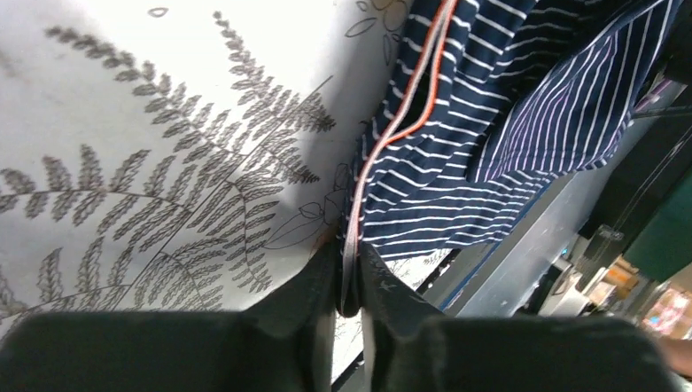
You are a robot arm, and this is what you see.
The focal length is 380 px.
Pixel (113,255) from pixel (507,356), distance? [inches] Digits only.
3.6
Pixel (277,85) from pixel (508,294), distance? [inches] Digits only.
21.1
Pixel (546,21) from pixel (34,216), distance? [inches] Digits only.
7.1
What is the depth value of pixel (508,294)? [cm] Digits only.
53.9
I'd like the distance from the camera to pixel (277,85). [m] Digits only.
0.097
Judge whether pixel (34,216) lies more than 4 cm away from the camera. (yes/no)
Yes
